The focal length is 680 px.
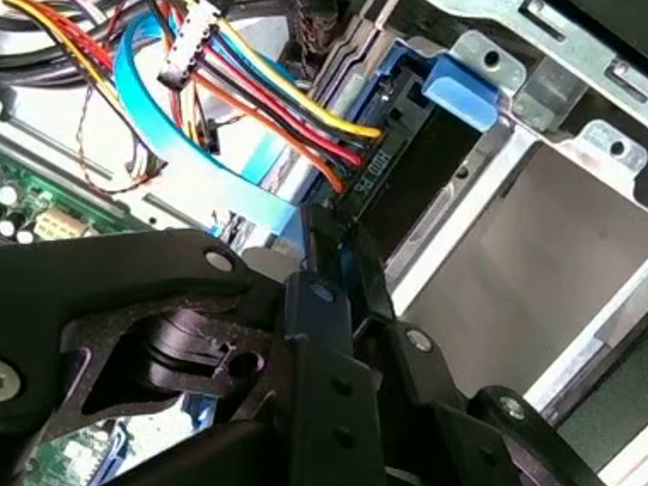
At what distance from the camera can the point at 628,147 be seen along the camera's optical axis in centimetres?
15.7

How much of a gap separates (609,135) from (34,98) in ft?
0.788

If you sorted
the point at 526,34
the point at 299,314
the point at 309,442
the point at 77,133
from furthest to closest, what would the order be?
the point at 77,133, the point at 526,34, the point at 299,314, the point at 309,442

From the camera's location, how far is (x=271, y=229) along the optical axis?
0.170 m

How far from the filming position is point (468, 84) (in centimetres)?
15.0

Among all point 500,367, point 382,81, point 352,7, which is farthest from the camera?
point 352,7

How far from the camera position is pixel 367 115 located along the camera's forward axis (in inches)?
6.43

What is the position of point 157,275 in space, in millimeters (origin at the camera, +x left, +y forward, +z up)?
(25, 100, -5)

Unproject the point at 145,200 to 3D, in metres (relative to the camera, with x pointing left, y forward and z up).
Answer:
(0.083, 0.312, 0.020)

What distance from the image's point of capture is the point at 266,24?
292 mm

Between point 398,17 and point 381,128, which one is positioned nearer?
point 381,128

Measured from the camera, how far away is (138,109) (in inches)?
6.10

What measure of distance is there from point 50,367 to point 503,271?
219 mm

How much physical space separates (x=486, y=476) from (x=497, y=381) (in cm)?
14.5

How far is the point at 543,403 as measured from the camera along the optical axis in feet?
0.557

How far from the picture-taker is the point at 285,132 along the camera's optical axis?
0.159m

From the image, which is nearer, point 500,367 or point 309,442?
point 309,442

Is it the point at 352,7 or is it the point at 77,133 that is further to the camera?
the point at 77,133

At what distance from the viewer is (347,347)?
11.0 cm

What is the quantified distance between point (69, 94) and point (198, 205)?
2.92 inches

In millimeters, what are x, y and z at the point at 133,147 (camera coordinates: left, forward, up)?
(79, 281, 40)

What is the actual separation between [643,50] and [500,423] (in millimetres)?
78

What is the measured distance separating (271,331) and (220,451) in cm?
3.5
